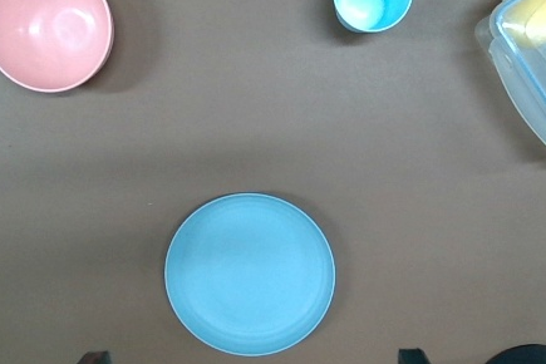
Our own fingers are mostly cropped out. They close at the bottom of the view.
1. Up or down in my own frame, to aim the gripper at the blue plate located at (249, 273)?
down
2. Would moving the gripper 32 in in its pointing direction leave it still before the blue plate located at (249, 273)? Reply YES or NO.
NO
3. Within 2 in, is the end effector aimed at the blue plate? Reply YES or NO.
NO
